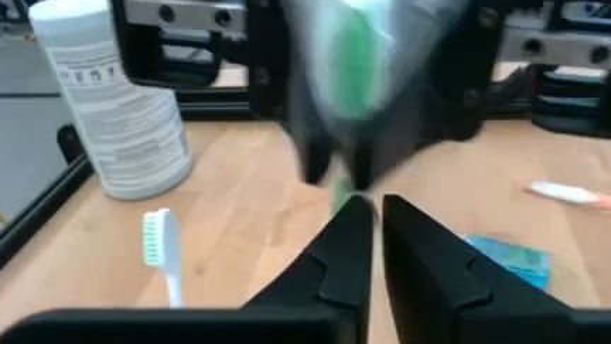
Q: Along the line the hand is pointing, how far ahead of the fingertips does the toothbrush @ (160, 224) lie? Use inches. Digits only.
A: 3.9
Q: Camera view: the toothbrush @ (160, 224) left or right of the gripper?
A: left
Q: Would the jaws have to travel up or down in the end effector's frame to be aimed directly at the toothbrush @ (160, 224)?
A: down
